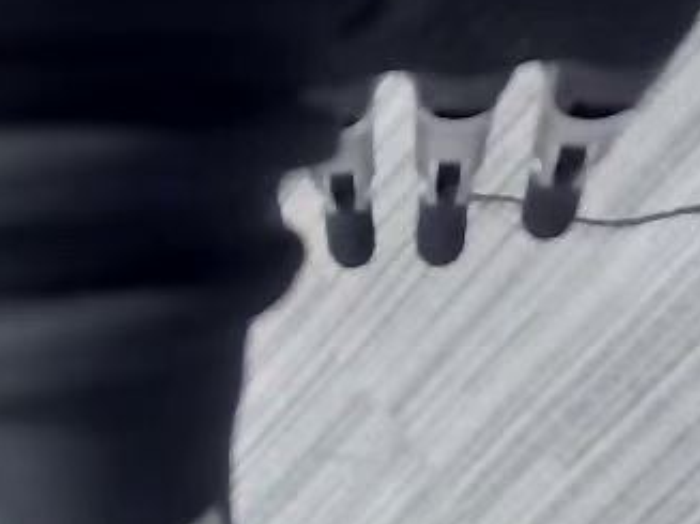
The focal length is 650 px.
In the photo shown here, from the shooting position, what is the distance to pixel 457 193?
165 millimetres

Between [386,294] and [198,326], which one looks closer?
[198,326]

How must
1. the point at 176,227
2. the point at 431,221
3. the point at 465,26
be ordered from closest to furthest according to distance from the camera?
the point at 176,227, the point at 465,26, the point at 431,221

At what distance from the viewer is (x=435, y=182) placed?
0.532 feet

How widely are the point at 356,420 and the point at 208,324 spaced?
0.726 metres

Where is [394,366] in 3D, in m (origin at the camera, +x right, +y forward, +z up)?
(0.054, 0.763, -0.126)

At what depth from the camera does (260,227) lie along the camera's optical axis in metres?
0.065

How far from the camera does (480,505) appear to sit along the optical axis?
0.643m

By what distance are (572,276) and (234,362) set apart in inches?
26.28

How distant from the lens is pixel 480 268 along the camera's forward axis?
75.2 cm

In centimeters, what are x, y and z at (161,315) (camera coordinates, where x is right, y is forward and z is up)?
(-1.7, 5.8, -0.5)

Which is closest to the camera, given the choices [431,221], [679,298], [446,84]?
[446,84]

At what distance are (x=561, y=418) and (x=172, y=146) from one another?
643mm

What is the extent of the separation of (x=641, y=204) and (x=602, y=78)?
62.5cm

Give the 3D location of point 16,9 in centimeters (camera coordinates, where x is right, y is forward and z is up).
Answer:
(-2.3, 4.8, 1.8)

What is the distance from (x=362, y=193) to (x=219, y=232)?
99 mm

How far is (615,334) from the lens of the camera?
64.0 centimetres

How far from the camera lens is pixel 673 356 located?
605mm

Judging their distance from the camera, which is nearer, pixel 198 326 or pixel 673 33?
pixel 198 326

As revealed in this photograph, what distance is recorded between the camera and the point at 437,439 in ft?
2.289

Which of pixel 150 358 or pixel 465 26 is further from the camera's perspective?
pixel 465 26

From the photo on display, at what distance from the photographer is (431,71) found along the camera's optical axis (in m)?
0.094

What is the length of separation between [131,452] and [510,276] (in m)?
0.695
